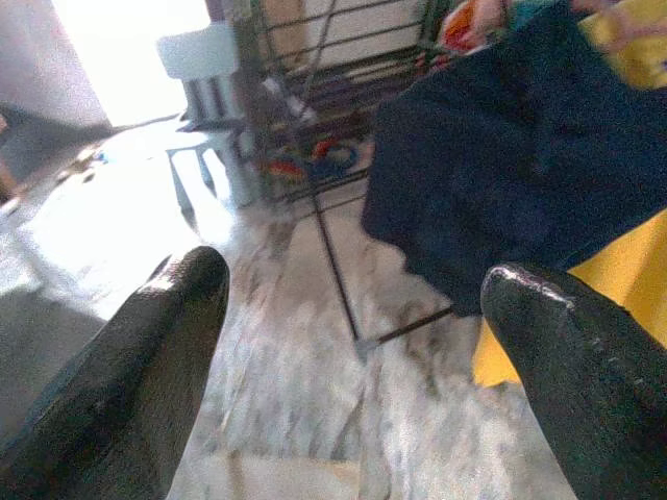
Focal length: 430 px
**Question:** How far off is pixel 203,379 from whoever took this picture? (in mm) Format: JSON
**Answer:** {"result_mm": 87}

**Question:** More than 580 millimeters between the camera and pixel 218,443? Format: JSON
**Answer:** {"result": true}

**Question:** What's the z-distance of pixel 402,217 from the camera? (in mm) Format: JSON
**Answer:** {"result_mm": 508}

**Question:** Estimate depth: pixel 416,479. (in mm) Format: JSON
**Answer:** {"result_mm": 782}

**Question:** Compute the depth of pixel 285,105 in camera coordinates. (in mm) Format: JSON
**Answer:** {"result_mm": 935}

**Question:** What is the distance between the camera and pixel 509,281? (in mm) Format: JSON
**Answer:** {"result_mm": 93}

**Question:** Give the 3D distance separating pixel 218,443 and pixel 285,105. (in mm) Format: JSON
**Answer:** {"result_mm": 742}

**Question:** What's the depth to pixel 561,450? (in mm) Format: JSON
**Answer:** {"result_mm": 75}

